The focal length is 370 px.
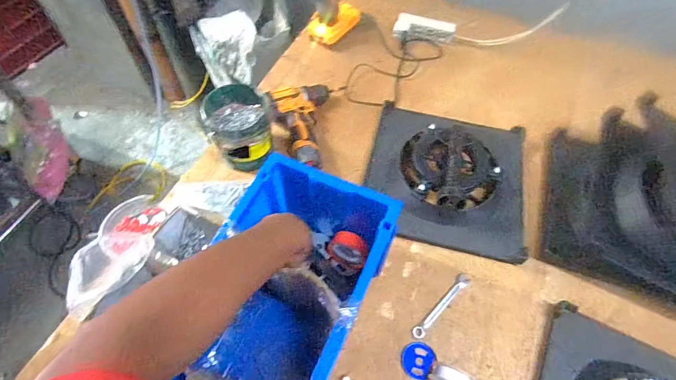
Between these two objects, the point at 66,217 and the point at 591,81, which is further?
the point at 66,217

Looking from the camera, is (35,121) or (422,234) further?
(35,121)

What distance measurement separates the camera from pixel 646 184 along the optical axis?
0.581 m

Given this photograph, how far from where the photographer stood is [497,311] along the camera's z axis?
60.0 centimetres

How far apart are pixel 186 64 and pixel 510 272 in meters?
1.381

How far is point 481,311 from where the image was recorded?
60.0cm

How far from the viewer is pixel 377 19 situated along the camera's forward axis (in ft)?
3.296

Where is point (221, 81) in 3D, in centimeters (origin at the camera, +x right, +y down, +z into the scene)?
(-38.5, -35.6, 122.5)

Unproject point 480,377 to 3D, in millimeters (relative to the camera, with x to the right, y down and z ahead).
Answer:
(210, 277, 548)

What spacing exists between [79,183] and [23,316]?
52.2 cm

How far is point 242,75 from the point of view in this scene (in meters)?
1.162

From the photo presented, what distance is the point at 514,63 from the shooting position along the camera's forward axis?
2.990 feet

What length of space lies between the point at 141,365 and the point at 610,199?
2.290 feet

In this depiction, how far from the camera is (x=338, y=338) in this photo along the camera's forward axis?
0.408 m

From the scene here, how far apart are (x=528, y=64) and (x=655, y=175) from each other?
1.459ft

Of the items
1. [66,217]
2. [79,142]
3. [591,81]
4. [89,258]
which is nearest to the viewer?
[89,258]

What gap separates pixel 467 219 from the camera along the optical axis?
671mm

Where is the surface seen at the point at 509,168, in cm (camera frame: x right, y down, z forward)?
(33.1, -4.2, 71.7)

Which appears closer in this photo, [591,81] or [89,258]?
[89,258]

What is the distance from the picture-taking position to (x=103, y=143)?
70.82 inches

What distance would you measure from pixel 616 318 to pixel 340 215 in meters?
0.473

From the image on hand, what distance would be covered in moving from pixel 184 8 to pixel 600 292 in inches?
51.36

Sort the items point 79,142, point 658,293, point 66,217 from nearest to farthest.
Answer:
point 658,293
point 66,217
point 79,142
